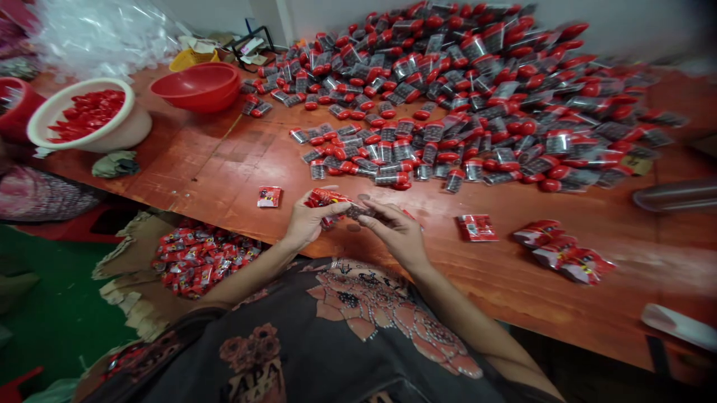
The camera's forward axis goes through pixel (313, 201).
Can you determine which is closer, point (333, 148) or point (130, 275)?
point (333, 148)

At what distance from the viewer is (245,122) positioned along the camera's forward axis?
0.565m

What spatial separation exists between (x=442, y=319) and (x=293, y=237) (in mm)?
266

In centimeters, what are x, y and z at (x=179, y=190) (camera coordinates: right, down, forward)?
(-39.1, -4.3, 51.2)

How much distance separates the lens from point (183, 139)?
1.881ft

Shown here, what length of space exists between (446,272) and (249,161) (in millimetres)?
595

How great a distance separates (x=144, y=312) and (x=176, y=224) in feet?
1.199

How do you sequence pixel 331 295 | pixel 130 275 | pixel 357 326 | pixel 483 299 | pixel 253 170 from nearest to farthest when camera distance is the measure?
1. pixel 357 326
2. pixel 331 295
3. pixel 483 299
4. pixel 253 170
5. pixel 130 275

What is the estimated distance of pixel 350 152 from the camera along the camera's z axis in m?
0.438

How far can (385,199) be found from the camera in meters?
0.423

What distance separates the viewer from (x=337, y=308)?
0.173 m

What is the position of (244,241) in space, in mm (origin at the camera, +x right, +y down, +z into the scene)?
(-234, 178, 595)

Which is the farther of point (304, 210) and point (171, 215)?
point (171, 215)

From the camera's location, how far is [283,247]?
0.908 ft

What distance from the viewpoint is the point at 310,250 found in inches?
15.80

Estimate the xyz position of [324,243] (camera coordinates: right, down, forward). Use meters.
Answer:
(0.025, 0.127, 0.400)

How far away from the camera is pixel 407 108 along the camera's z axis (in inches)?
19.54

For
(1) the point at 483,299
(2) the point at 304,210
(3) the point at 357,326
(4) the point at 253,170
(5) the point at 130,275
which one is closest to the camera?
(3) the point at 357,326

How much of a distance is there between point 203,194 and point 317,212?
1.305 ft

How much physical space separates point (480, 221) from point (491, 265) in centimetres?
11.8

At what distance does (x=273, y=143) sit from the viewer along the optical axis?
1.710ft

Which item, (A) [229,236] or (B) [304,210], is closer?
(B) [304,210]

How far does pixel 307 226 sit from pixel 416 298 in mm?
236
